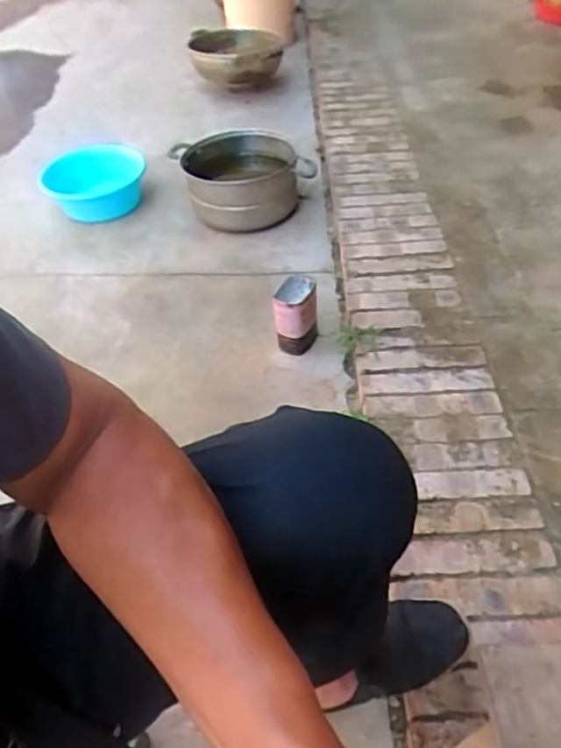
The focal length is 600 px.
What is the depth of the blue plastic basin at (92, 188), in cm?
160.8
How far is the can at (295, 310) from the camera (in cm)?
114.8
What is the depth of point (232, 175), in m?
1.428
